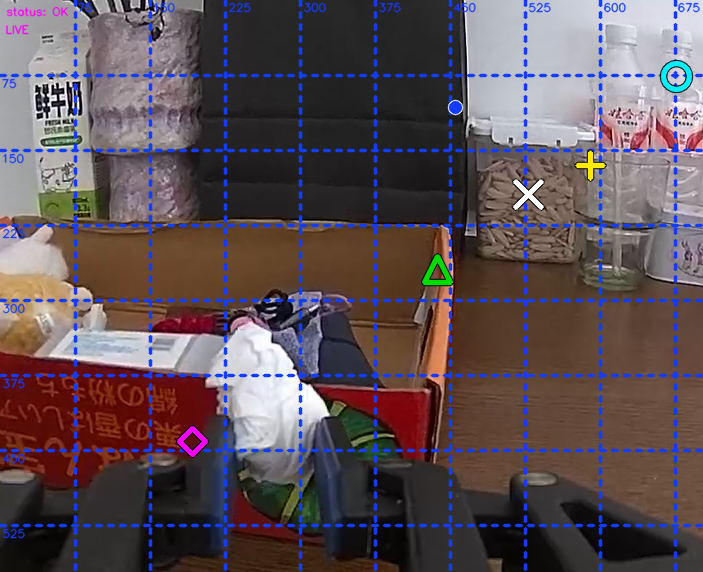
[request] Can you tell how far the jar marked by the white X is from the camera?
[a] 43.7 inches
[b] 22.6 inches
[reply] [b]
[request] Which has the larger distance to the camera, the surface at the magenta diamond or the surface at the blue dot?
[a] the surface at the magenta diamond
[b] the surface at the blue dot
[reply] [b]
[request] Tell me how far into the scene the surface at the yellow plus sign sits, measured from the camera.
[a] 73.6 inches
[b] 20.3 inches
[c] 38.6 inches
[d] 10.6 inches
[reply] [b]
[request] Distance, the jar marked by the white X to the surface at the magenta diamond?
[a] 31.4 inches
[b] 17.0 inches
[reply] [b]
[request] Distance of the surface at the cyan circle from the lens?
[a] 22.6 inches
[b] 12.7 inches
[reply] [a]
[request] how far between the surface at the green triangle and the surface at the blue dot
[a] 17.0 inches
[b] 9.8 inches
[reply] [b]
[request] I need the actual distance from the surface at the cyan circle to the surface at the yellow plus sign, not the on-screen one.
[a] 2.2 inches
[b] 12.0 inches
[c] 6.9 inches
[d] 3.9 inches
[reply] [c]
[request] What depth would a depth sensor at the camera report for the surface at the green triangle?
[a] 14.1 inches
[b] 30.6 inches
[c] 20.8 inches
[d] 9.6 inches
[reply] [a]
